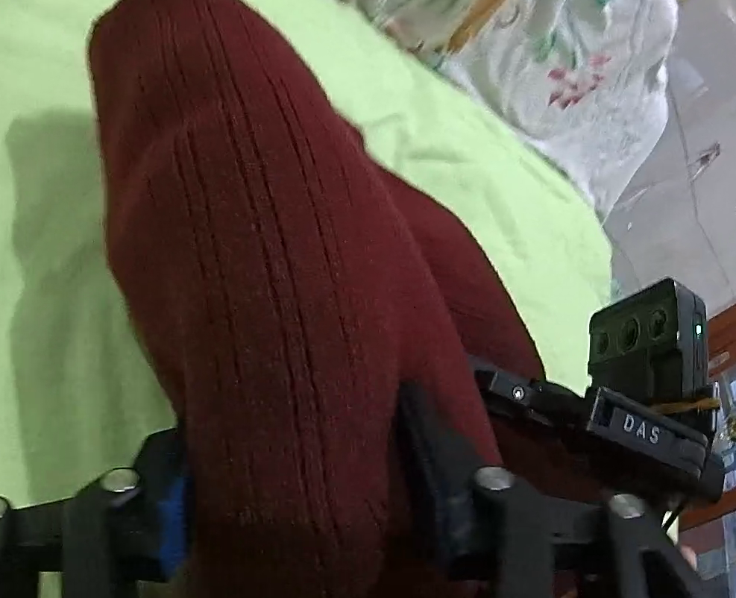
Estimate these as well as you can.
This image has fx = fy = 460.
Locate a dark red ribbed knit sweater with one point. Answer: (271,250)
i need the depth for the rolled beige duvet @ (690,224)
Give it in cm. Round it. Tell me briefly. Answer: This image doesn't seem to have a rolled beige duvet in it.
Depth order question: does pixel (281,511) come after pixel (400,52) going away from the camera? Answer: Nope
